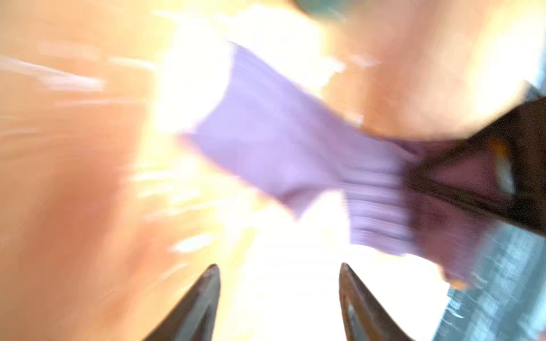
end effector lateral offset to the sock located at (280, 133) = Right: 0.5 cm
gripper approach offset of the sock located at (280, 133) = 9.0 cm
